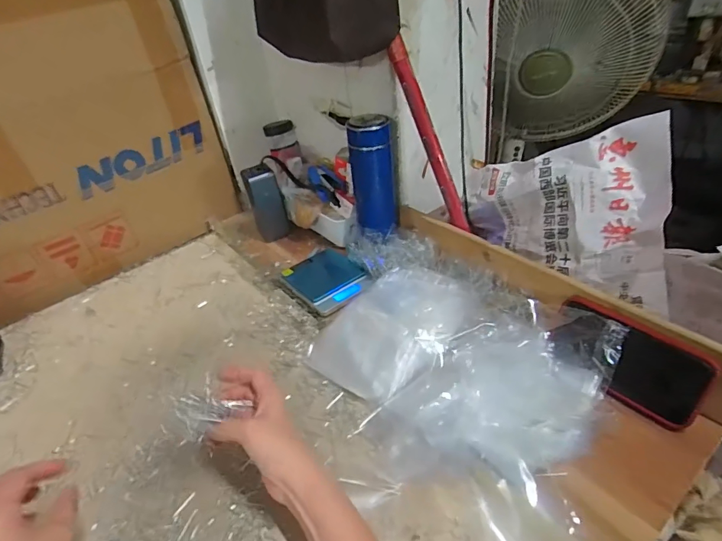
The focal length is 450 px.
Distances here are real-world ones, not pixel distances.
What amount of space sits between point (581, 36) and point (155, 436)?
0.941m

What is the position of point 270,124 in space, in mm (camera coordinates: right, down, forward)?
(-169, -272, 829)

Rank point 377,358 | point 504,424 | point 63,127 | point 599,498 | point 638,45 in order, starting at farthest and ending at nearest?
point 638,45 → point 63,127 → point 377,358 → point 504,424 → point 599,498

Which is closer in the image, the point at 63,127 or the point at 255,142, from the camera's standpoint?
the point at 63,127

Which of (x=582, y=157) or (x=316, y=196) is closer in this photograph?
(x=582, y=157)

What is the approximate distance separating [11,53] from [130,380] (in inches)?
17.09

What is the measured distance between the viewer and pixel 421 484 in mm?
432

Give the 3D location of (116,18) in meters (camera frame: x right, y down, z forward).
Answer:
(-0.336, -0.347, 0.613)

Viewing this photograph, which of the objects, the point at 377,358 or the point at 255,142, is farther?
the point at 255,142

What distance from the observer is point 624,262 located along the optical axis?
1.675ft

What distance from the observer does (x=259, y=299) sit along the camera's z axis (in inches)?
26.48

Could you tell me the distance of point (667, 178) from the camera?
48.6 centimetres

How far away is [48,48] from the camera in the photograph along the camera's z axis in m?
0.576

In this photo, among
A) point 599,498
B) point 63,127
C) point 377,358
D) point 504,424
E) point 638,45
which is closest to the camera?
point 599,498

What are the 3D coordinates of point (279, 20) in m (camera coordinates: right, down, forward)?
(-0.108, -0.332, 0.592)

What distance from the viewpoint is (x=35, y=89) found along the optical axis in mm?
587

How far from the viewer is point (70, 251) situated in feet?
2.339

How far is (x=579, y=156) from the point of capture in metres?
0.547

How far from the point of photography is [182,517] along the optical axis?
427mm

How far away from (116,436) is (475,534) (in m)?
0.402

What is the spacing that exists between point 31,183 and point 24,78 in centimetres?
14.1

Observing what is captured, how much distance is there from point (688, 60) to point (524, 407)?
5.459 ft

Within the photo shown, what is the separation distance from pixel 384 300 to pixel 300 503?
283 mm
